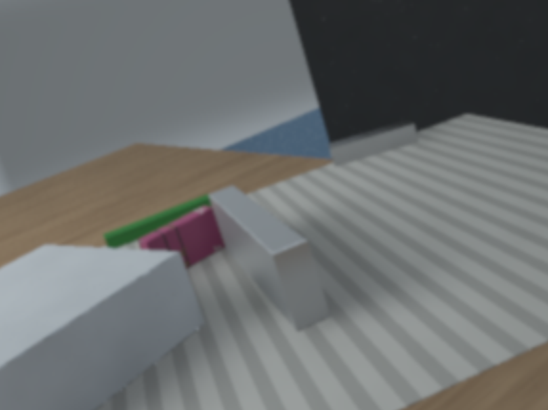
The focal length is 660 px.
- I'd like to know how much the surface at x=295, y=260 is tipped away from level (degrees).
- roughly 90 deg
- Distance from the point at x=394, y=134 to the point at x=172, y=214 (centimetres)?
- roughly 19.4 centimetres
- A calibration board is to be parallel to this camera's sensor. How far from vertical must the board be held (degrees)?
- roughly 17 deg
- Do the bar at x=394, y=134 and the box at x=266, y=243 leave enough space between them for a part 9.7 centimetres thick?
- yes
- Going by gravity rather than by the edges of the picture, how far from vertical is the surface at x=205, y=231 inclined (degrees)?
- roughly 0 deg
